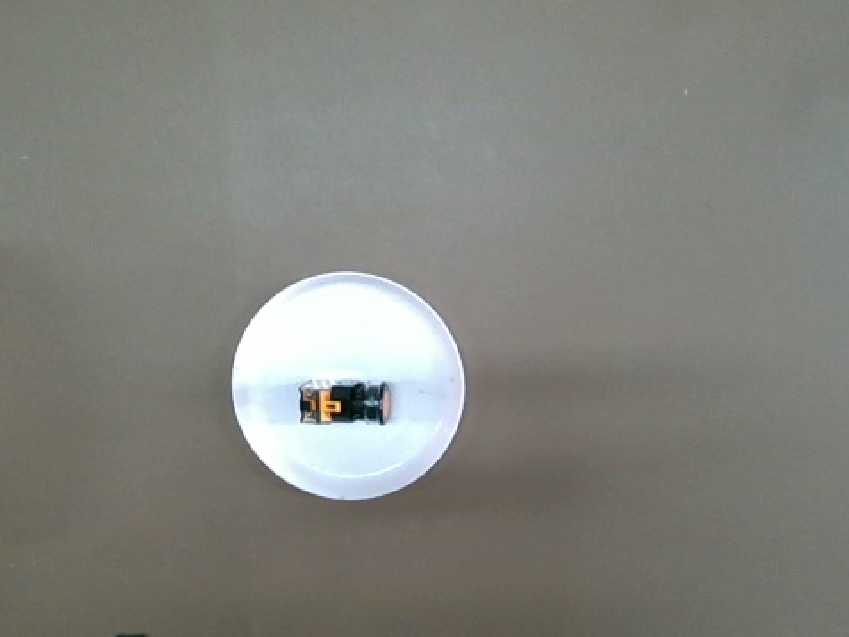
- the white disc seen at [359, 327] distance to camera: 55.5 cm.
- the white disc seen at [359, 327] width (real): 18.5 cm.
